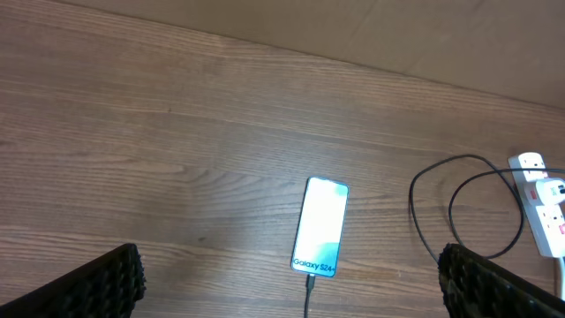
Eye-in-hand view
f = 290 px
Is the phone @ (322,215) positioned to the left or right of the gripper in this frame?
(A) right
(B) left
(A)
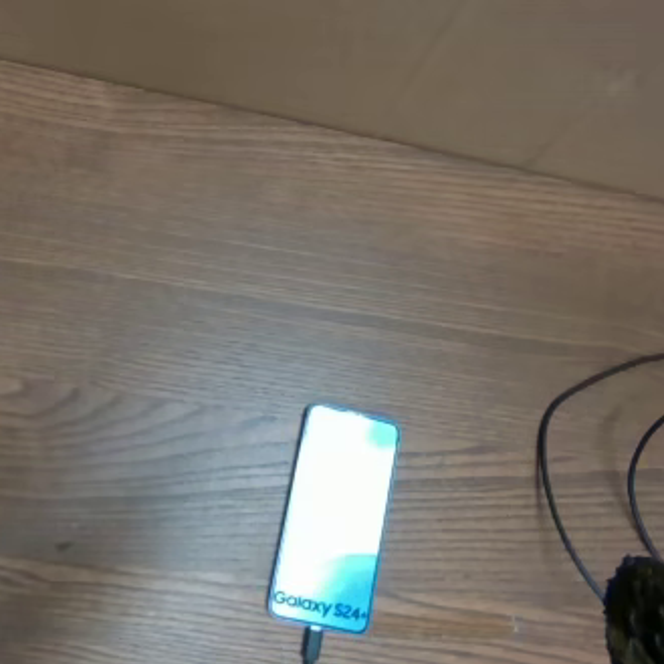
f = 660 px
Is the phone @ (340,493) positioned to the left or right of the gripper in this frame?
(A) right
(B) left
(A)
